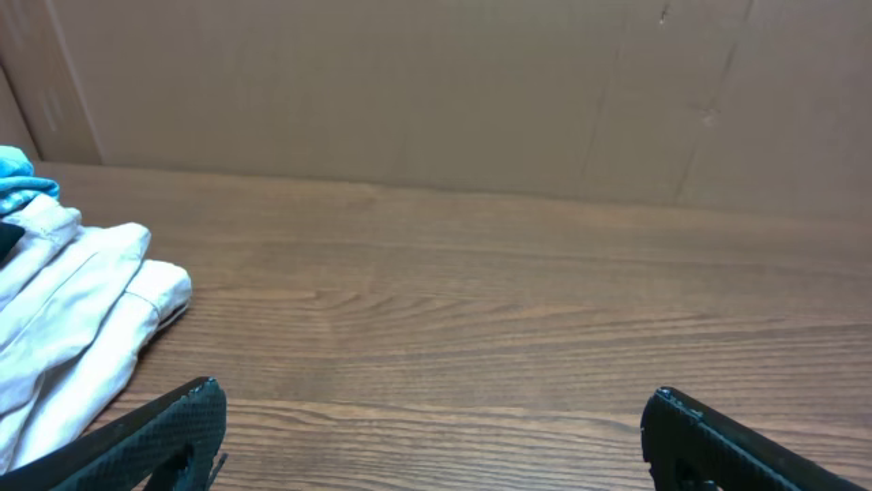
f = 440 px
From the lens, the cloth near [83, 383] is about two hundred sixty-five millimetres away.
The arm's lateral step to align the jaws with the cloth near [83, 383] is two hundred thirteen millimetres to the left.
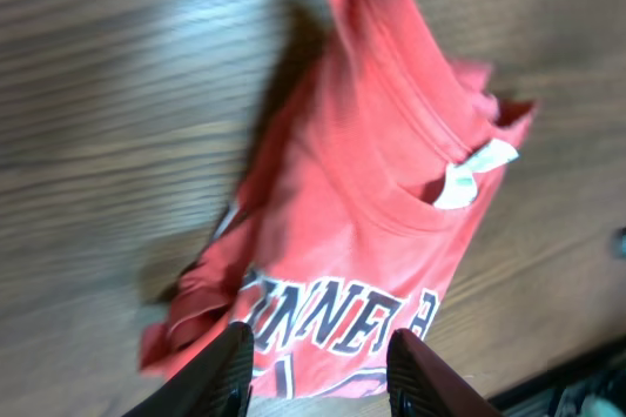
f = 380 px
From the lens, the red cloth near [328, 268] is about one hundred ninety-four millimetres away.
The arm's lateral step to align the jaws with the red cloth near [328, 268] is three millimetres to the right.
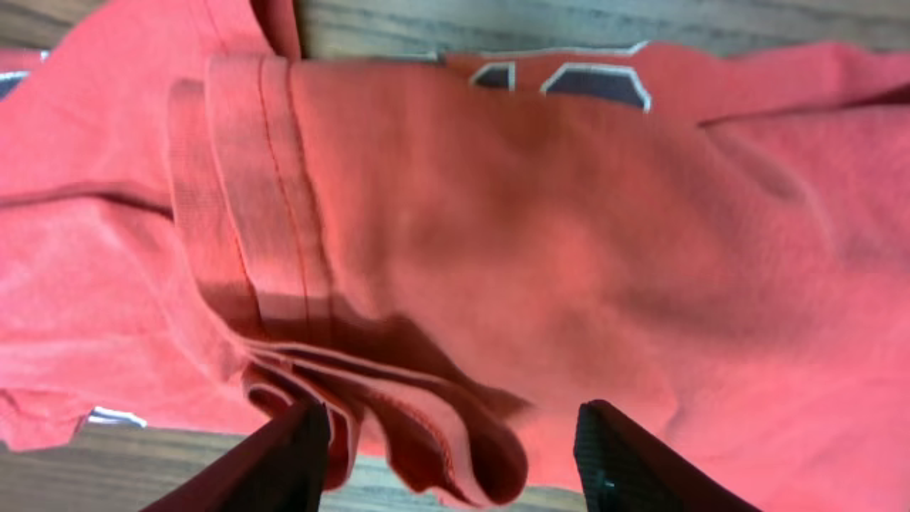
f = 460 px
From the lens, the cloth near [441, 251] is about one hundred twenty-nine millimetres away.
The arm's lateral step to align the jaws with the cloth near [441, 251] is three millimetres to the left.
